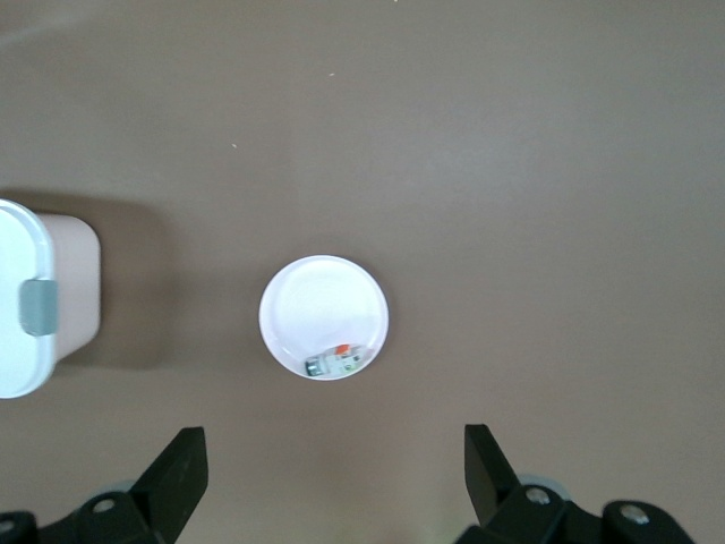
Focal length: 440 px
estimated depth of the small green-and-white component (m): 0.621
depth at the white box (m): 0.488
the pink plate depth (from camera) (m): 0.640
